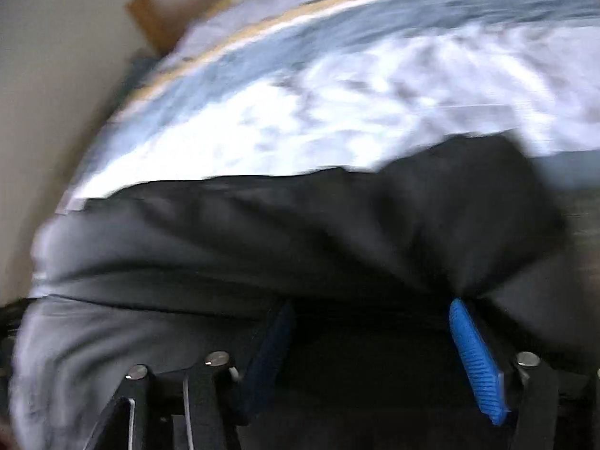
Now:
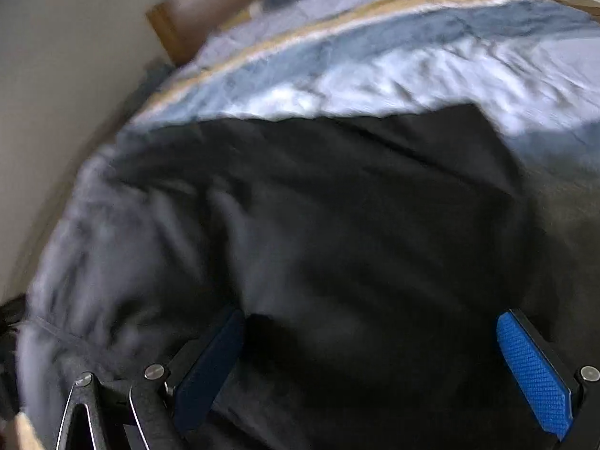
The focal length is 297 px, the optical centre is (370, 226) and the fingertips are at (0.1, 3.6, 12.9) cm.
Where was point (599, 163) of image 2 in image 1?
out of view
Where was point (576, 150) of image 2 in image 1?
out of view
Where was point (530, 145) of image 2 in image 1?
[563, 170]
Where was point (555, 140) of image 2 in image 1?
[591, 163]
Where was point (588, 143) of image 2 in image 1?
out of view
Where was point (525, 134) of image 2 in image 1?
[556, 153]
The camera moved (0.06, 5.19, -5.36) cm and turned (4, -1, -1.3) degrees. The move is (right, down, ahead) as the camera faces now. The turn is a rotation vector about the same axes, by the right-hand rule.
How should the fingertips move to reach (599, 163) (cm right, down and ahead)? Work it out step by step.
In image 1: out of view, so can't triangulate
Depth ≈ 21.1 cm
Right of the camera ≈ 21.4 cm
Down from the camera ≈ -5.9 cm
Offset = (right, down, depth) − fingertips = (21.4, -5.9, 21.1) − (0.1, 3.6, 12.9) = (21.3, -9.5, 8.2) cm
Between the fingers? no
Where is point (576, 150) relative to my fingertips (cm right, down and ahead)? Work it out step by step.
In image 1: out of view, so can't triangulate
Depth ≈ 22.7 cm
Right of the camera ≈ 19.7 cm
Down from the camera ≈ -7.3 cm
Offset = (right, down, depth) − fingertips = (19.7, -7.3, 22.7) − (0.1, 3.6, 12.9) = (19.6, -10.9, 9.8) cm
Between the fingers? no
